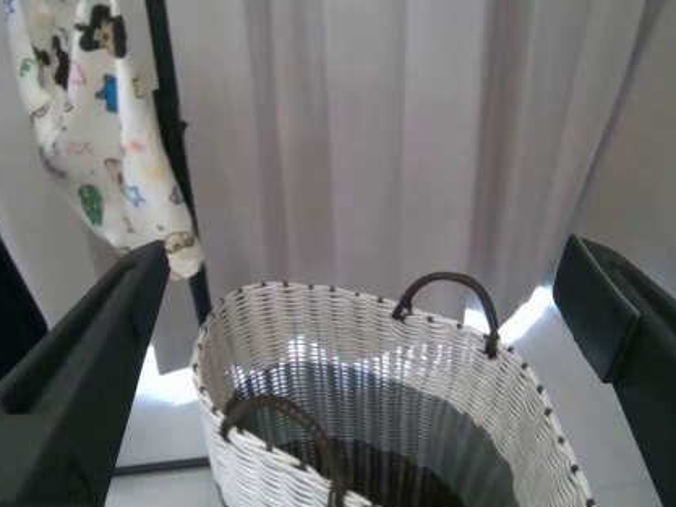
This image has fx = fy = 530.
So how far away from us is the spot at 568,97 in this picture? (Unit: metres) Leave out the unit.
1.20
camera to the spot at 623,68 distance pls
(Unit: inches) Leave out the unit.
46
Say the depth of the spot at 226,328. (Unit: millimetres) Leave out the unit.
733
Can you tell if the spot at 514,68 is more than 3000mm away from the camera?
no
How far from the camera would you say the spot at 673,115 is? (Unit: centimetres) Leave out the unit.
108
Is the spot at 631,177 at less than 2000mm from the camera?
yes
